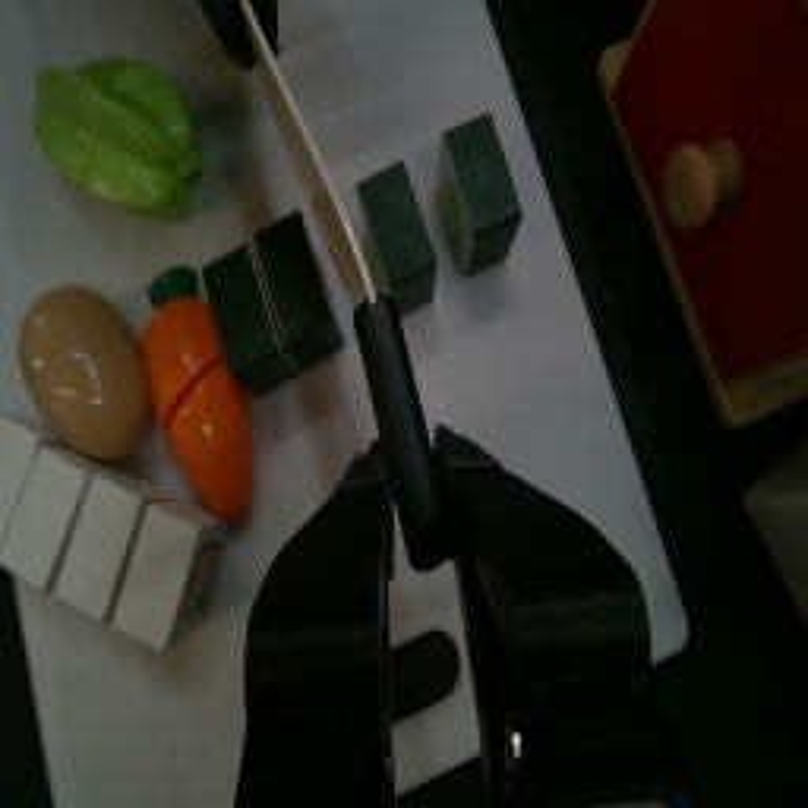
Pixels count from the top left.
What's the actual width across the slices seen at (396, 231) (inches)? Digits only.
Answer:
1
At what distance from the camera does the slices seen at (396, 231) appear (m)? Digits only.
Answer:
0.21
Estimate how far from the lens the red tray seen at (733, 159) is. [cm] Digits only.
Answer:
19
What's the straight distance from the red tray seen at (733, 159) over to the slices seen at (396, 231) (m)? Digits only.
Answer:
0.13
